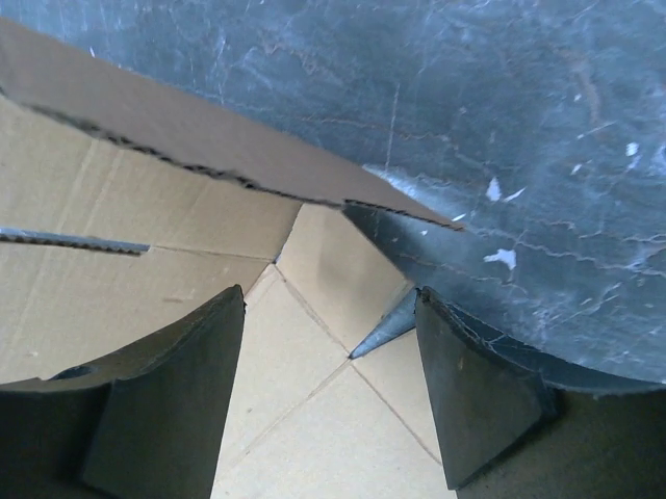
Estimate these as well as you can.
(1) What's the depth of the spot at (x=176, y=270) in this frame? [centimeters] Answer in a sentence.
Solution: Along the camera's viewing axis, the spot at (x=176, y=270) is 17.2 cm out.
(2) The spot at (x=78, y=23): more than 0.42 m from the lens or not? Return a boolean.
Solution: False
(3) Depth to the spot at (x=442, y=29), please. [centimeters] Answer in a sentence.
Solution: Measured from the camera, the spot at (x=442, y=29) is 14.6 cm away.
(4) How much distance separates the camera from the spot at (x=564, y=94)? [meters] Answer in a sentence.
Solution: The spot at (x=564, y=94) lies at roughly 0.132 m from the camera.
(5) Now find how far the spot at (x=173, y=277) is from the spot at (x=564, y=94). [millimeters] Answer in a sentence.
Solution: The vector from the spot at (x=564, y=94) to the spot at (x=173, y=277) has a length of 163 mm.
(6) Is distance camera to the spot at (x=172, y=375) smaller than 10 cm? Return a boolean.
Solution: True
